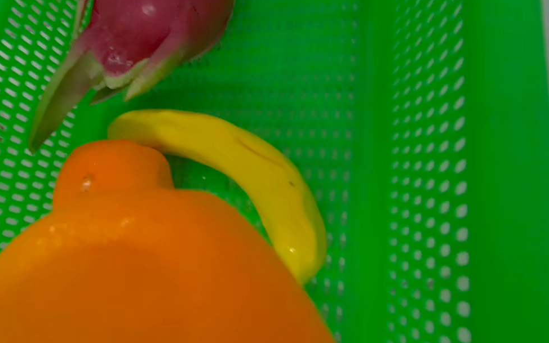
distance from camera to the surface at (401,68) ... 225 millimeters
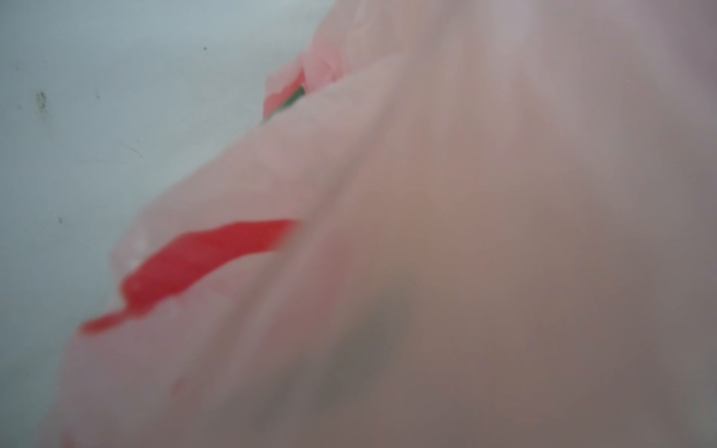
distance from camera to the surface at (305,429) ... 129 millimeters
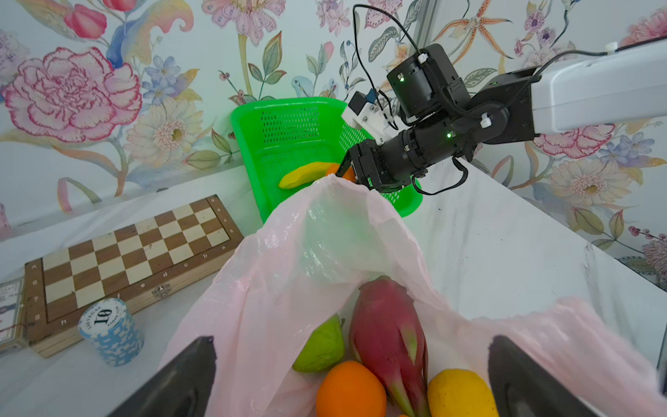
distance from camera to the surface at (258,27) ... 534 millimeters
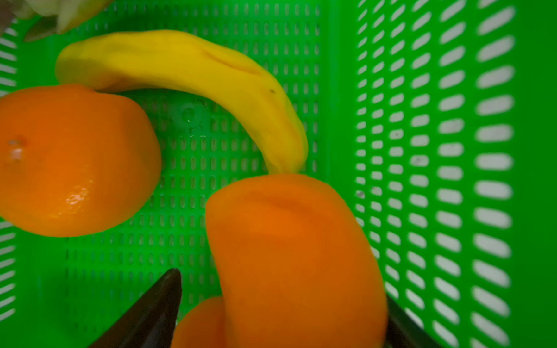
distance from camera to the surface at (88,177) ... 83 millimeters
